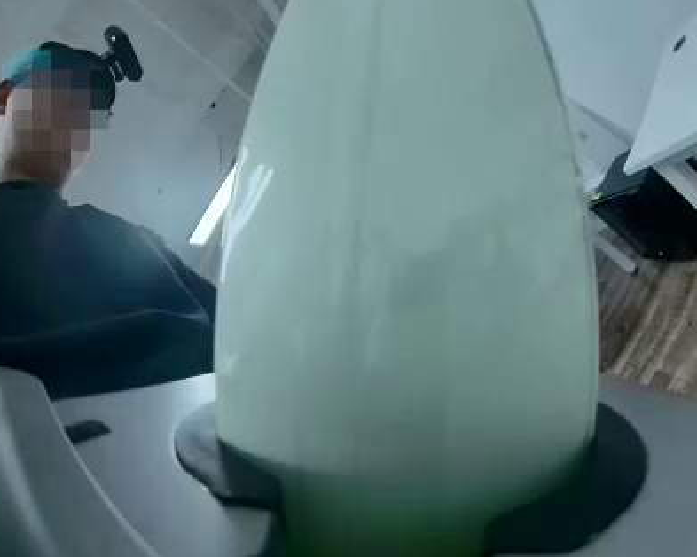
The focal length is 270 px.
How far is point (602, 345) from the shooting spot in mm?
1071

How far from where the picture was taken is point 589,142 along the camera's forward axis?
39.68 inches

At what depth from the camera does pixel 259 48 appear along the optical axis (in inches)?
83.91

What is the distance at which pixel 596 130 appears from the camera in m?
0.979

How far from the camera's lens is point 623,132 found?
2.890 ft

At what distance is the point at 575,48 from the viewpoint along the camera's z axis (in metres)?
0.688

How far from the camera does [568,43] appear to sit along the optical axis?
692mm

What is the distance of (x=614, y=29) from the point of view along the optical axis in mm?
451

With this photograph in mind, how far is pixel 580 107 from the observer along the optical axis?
98.8 cm
